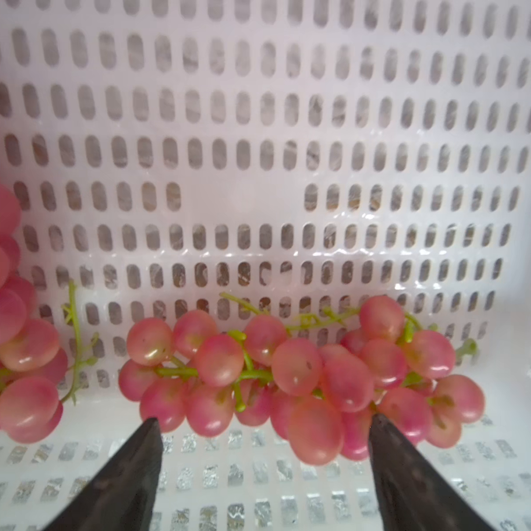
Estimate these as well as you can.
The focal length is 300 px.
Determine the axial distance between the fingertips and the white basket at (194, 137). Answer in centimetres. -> 6.1
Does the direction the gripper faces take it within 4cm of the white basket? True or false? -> false
